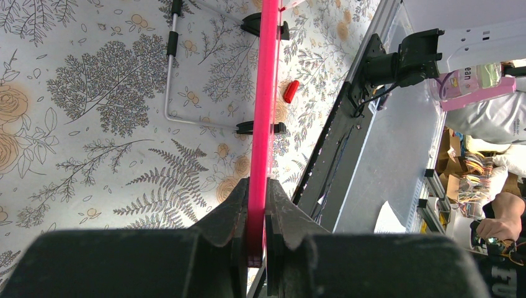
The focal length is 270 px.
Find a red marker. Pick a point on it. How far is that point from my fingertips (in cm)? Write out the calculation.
Where the fingertips would meet: pixel (260, 185), depth: about 14.9 cm
Red marker: pixel (293, 87), depth: about 43.0 cm
Forward = object depth - fingertip depth = 43.0 - 14.9 = 28.1 cm
Right of the fingertips: about 4.9 cm
Down from the fingertips: about -12.3 cm
Distance = sqrt(forward^2 + right^2 + down^2) = sqrt(28.1^2 + 4.9^2 + (-12.3)^2) = 31.1 cm
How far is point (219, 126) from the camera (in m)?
0.350
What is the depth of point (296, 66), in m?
0.448
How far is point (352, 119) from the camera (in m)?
0.564
